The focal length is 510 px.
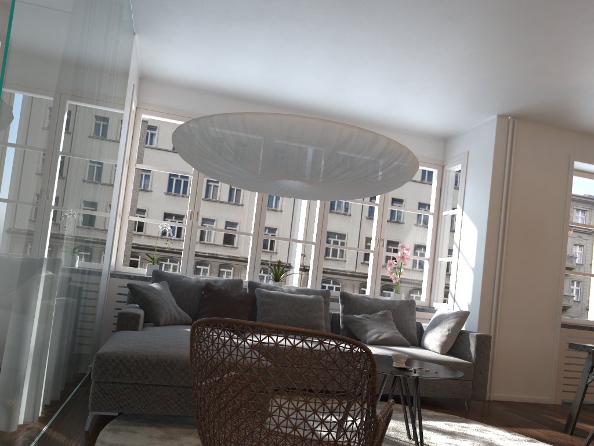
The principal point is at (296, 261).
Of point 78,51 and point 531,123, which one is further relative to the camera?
point 531,123

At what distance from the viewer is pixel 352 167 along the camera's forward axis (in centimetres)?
264

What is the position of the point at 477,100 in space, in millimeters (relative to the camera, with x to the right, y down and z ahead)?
(1690, -1503, 4799)

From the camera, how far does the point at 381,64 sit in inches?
169

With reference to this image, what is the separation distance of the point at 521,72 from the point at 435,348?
2.38 meters

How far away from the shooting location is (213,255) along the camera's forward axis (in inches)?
2359

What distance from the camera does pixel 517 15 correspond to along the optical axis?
3.37 meters

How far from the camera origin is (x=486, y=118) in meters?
5.20

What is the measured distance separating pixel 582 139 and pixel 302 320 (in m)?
3.51

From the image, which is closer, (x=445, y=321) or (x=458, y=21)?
(x=458, y=21)

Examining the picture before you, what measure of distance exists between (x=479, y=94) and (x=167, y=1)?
2790mm

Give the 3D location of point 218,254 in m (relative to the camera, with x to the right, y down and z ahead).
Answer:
(-9.11, -0.88, 59.87)

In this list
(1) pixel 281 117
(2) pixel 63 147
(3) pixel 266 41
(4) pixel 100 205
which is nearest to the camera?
(2) pixel 63 147

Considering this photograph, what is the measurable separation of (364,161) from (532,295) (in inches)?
132

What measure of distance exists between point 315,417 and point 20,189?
240cm

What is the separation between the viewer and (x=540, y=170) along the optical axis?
520 cm

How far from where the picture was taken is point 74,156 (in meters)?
2.44

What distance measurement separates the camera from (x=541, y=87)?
14.4ft

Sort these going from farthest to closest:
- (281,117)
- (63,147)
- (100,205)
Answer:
(100,205), (281,117), (63,147)

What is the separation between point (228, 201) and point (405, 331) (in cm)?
5656

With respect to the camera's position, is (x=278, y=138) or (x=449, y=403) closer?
(x=278, y=138)

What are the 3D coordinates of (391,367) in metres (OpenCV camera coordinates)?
(0.52, 0.58, 2.84)

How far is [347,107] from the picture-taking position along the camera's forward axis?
17.5 ft
